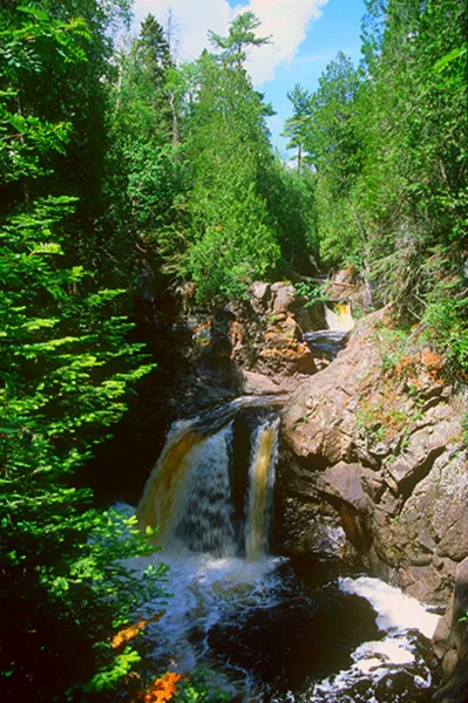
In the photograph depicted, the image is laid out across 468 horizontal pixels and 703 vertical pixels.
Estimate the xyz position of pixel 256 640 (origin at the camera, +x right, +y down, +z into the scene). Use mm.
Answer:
(401, 5197, 7805)

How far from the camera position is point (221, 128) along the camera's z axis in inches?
826

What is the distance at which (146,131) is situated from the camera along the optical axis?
26297 mm

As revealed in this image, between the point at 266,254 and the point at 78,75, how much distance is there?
9.25 m

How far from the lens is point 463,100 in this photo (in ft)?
22.7

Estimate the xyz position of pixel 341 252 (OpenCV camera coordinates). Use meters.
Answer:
(6.22, -5.72, 25.05)

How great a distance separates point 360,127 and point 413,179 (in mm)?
8725

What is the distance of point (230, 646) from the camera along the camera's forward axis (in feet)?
25.3

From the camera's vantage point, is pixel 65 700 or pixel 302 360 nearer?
pixel 65 700

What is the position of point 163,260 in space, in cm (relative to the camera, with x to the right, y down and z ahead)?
(-303, -392, 1872)

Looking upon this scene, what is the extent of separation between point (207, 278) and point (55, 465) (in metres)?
12.8

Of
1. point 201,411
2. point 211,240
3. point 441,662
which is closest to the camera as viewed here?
point 441,662

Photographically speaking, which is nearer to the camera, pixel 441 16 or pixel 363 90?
pixel 441 16

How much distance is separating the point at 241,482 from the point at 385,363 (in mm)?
4965

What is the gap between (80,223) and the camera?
11570mm

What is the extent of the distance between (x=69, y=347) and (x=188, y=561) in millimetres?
6896

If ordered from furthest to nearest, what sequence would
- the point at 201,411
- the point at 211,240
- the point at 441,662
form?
the point at 211,240, the point at 201,411, the point at 441,662

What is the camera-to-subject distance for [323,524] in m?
10.2

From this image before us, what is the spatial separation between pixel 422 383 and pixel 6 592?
757 centimetres

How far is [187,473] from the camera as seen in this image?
11984 mm

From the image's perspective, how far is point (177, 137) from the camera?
98.8 feet

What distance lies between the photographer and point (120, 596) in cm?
497

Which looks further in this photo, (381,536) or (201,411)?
(201,411)
